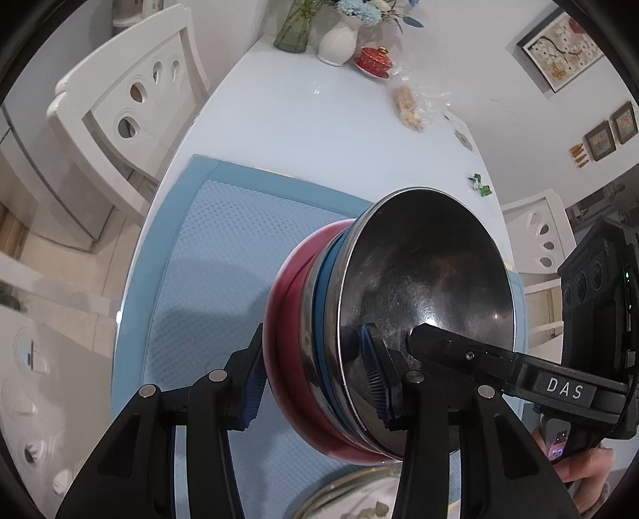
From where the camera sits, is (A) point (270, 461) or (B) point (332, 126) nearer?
(A) point (270, 461)

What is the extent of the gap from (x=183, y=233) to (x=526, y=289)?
3.090 ft

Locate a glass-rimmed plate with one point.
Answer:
[359, 495]

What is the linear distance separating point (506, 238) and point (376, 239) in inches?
24.13

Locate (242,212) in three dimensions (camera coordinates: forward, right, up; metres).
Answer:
(0.265, -0.085, 0.061)

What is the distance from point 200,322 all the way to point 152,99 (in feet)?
1.160

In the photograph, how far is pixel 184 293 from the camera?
21.9cm

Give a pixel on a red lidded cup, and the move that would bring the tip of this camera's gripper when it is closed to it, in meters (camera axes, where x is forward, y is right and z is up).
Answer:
(373, 60), offset (0.329, 0.147, 0.576)

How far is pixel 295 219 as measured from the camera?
288mm

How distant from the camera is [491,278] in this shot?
5.34 inches

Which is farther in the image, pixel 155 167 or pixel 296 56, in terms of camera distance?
pixel 296 56

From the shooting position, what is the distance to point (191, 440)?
0.148 ft

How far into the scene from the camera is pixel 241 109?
33.1 cm

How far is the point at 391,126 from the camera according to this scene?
45.7cm

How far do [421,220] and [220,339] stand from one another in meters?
0.202

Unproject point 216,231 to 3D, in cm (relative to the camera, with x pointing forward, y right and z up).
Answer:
(24.9, -10.9, 3.8)

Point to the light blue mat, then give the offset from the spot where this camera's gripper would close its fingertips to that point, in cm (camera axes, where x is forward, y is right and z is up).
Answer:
(208, 260), offset (10.7, -11.3, 4.2)

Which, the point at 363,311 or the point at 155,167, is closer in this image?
the point at 363,311

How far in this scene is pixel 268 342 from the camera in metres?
0.104

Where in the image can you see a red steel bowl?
(288, 315)

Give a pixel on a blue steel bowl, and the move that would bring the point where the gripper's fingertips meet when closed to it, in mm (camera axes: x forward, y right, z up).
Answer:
[423,288], offset (16, 68, 21)

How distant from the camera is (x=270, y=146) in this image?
0.323 metres
